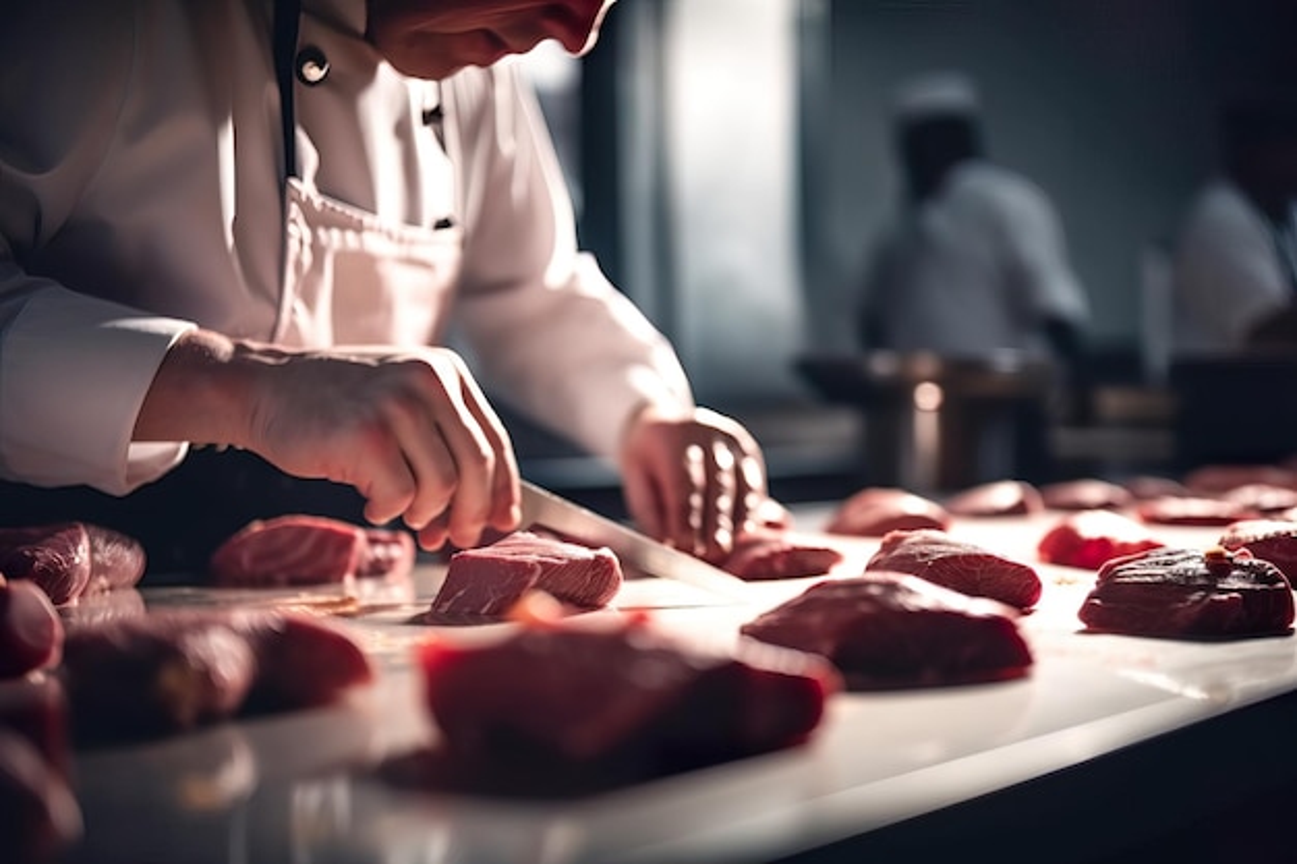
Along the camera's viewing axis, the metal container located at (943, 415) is 311.1 cm out.
